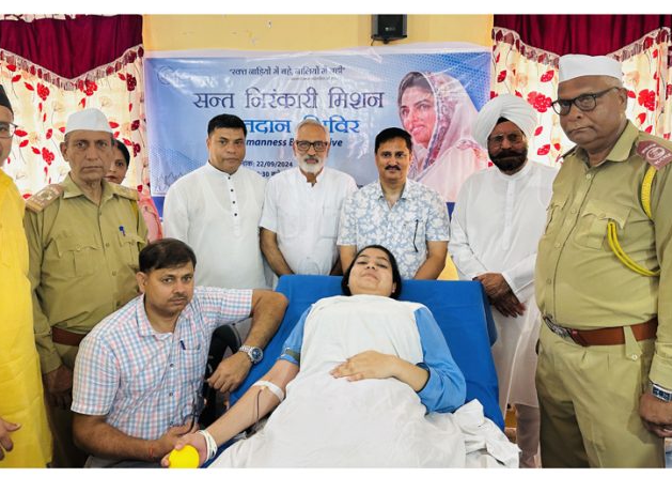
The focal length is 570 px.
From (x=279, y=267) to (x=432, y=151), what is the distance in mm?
1559

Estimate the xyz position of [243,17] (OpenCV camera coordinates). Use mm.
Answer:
(-674, -1598, 4172)

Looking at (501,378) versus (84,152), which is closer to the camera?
(84,152)

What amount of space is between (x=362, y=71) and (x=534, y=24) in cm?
128

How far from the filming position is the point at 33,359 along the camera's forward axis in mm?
2220

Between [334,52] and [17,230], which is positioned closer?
[17,230]

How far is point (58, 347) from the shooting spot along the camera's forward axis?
2.65 metres

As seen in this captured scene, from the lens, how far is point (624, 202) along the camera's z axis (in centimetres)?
208

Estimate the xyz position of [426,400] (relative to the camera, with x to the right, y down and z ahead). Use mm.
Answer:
(340, 606, 2147)

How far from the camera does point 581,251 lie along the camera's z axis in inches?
85.3

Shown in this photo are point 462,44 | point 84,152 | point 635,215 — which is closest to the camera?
point 635,215

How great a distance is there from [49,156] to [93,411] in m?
3.05

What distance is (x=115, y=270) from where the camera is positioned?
2.70 meters

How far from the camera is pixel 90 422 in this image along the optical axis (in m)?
2.17

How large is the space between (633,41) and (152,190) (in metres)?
3.70

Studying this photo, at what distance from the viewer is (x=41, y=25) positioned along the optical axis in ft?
14.3

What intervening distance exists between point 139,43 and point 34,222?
7.63 feet

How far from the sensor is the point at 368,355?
217 centimetres

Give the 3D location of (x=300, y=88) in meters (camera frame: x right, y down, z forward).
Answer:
(-0.26, -1.10, 4.22)

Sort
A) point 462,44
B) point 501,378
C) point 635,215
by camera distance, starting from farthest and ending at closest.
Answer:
point 462,44, point 501,378, point 635,215

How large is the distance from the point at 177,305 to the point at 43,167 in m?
3.00

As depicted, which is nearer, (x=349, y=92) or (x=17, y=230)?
(x=17, y=230)

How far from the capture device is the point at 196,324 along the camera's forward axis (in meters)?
2.44
